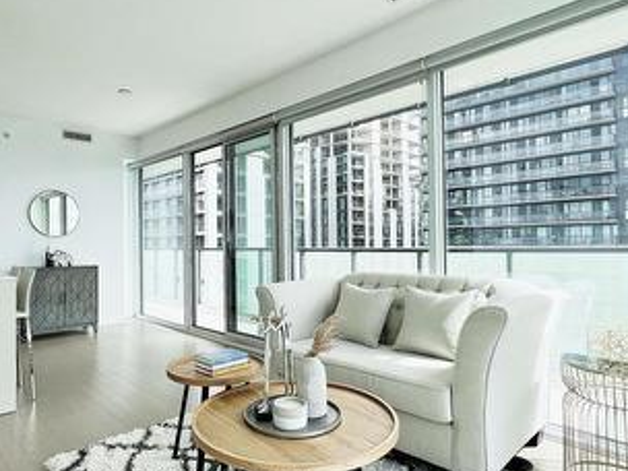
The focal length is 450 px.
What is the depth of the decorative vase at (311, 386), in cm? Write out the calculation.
Endpoints: (309, 354), (314, 418)
Real span: about 24.1 cm
Span in the image = sqrt((314 - 309)^2 + (418 - 354)^2) = 64 px
Depth = focal length * real span / span in the image = 450 * 24.1 / 64 = 169.5 cm
